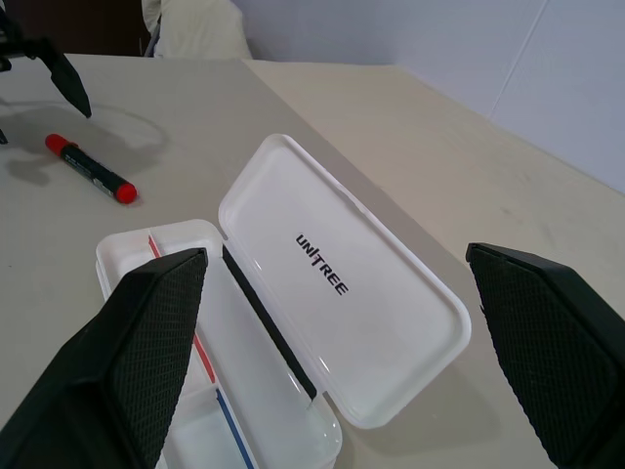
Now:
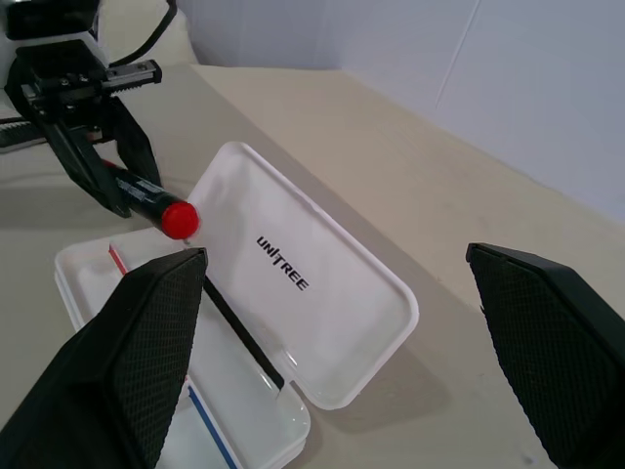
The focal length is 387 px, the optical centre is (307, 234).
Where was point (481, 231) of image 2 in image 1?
[544, 240]
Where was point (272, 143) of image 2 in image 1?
[320, 138]
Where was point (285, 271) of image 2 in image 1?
[324, 273]
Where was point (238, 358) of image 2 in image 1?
[270, 362]
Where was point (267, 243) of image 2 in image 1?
[306, 242]
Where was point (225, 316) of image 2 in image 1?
[259, 316]
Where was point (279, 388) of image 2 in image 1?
[311, 398]
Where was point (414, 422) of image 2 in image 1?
[459, 450]
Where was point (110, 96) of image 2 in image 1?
moved
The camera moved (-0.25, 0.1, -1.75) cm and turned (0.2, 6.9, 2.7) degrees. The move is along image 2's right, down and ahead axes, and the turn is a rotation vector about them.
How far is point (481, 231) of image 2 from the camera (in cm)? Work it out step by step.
Match in image 1: (544, 240)
Lens distortion: small
Corrected for the turn = (544, 240) rotated by (-0.2, -6.9, -2.7) degrees = (484, 232)
Shift in x = 484 - 481 = 3 px, too small to triangulate
Estimated depth ≈ 48.4 cm
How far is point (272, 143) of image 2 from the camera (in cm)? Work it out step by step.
Match in image 1: (320, 138)
Lens distortion: small
Corrected for the turn = (320, 138) rotated by (-0.2, -6.9, -2.7) degrees = (269, 140)
Shift in x = 269 - 272 = -3 px, too small to triangulate
Estimated depth ≈ 54.5 cm
